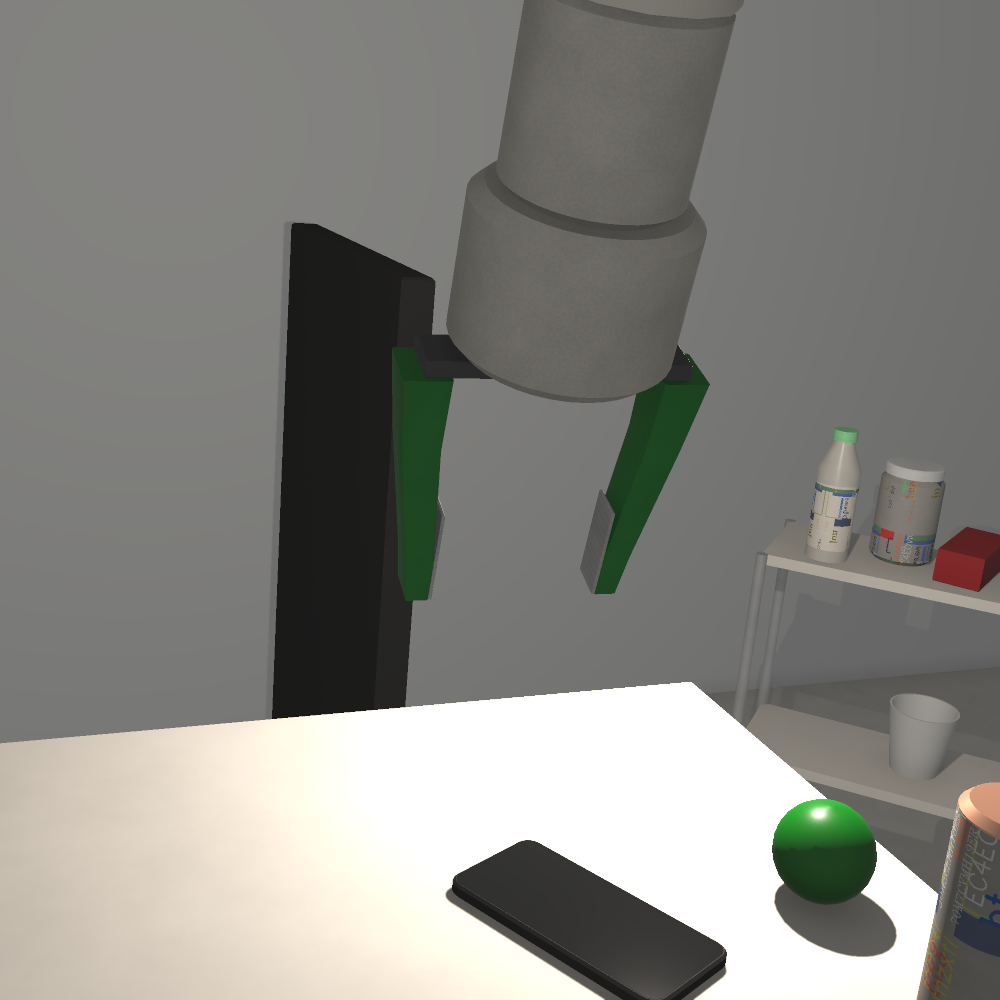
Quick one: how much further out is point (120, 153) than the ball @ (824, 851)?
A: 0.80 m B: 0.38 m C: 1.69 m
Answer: C: 1.69 m
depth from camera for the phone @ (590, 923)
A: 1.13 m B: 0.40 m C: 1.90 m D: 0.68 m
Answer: D: 0.68 m
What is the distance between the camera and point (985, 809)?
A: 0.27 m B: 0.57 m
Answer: B: 0.57 m
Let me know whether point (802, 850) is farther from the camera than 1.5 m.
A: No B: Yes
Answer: A: No
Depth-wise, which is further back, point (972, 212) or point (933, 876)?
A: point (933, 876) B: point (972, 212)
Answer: B: point (972, 212)
